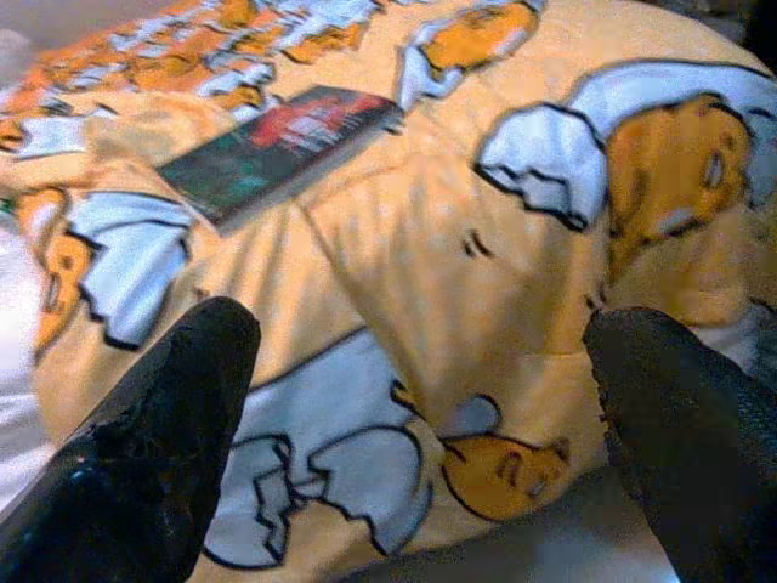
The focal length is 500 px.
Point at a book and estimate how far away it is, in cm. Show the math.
Location: (255, 167)
Edges: (187, 203), (385, 98)
Size in pixels = √((385 − 187)² + (203 − 98)²) = 224 px
True size ≈ 20.3 cm
Distance from the camera = focal length × true size ÷ size in pixels = 500 × 20.3 ÷ 224 = 45.3 cm
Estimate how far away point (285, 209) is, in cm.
39.8
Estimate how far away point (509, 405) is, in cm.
49.7
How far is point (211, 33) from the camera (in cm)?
88.4
